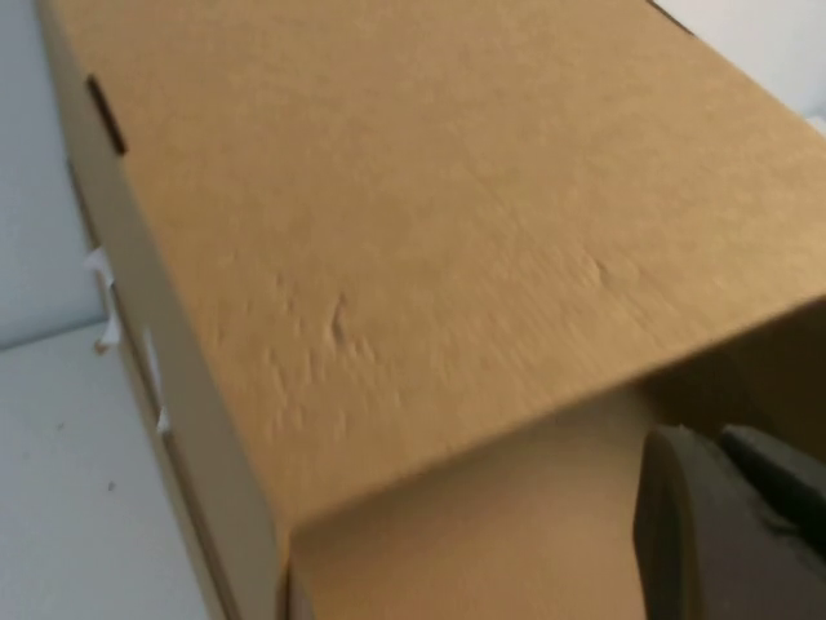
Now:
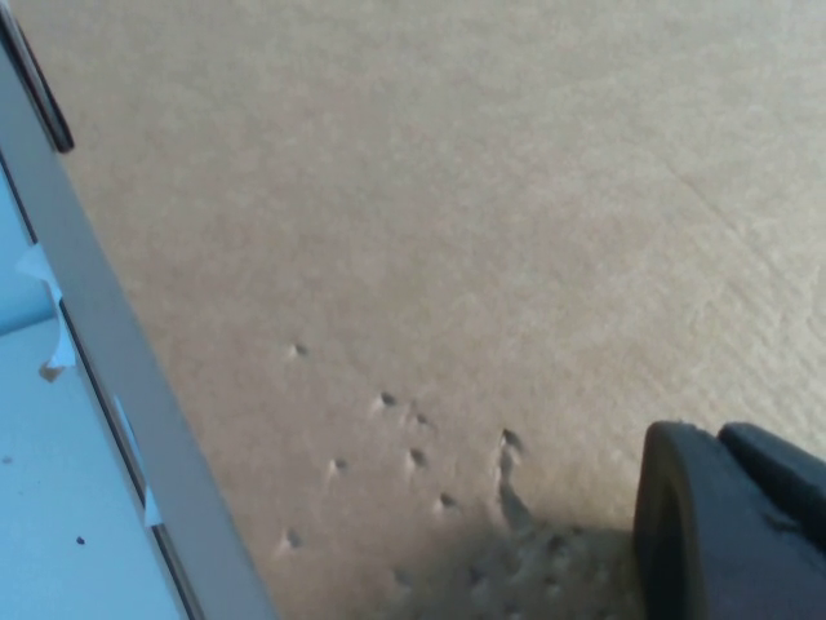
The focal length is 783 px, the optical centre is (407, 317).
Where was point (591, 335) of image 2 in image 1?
[400, 257]
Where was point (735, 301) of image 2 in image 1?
[490, 245]
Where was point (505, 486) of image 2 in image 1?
[334, 321]
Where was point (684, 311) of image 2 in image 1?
[458, 249]
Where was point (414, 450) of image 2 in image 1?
[289, 301]
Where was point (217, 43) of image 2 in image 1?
[211, 103]
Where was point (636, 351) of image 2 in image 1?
[424, 266]
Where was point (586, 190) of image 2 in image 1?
[417, 186]
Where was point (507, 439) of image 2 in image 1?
[341, 301]
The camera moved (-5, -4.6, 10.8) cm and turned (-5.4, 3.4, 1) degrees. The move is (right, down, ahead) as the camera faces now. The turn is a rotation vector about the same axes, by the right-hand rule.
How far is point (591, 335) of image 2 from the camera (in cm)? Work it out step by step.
Match in image 1: (400, 257)
Lens distortion: small
With the camera's turn undone = (400, 257) rotated by (5.4, -3.4, -1) degrees = (351, 182)
Parallax in x = 351 - 591 = -240 px
Pixels from centre = 351 - 407 = -56 px
Depth = (focal length · move right - pixels from centre · move ahead) / parallax = (783 · (-5) - (-56) · 10.8) / (-240) = (-3915 - (-604.8)) / (-240) = -3310.2 / (-240) = 13.8 cm
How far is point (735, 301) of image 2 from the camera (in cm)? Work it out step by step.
Match in image 1: (490, 245)
Lens distortion: small
With the camera's turn undone = (490, 245) rotated by (5.4, -3.4, -1) degrees = (442, 169)
Parallax in x = 442 - 735 = -293 px
Pixels from centre = 442 - 407 = 35 px
Depth = (focal length · move right - pixels from centre · move ahead) / parallax = (783 · (-5) - 35 · 10.8) / (-293) = (-3915 - 378) / (-293) = -4293 / (-293) = 14.7 cm
